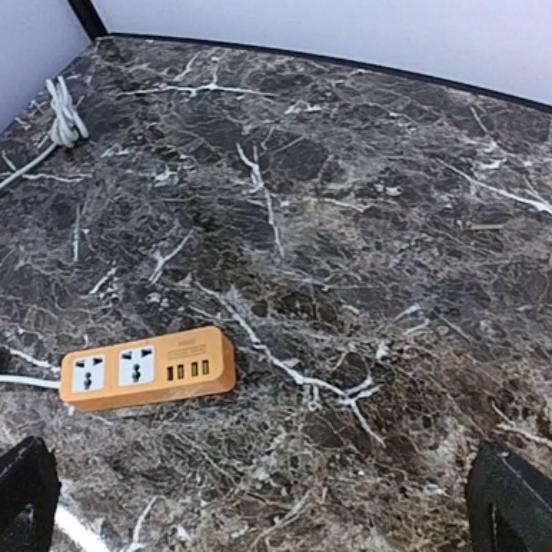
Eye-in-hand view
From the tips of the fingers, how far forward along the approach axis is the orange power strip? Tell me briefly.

23.6 centimeters more.

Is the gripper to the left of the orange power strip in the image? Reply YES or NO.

NO.

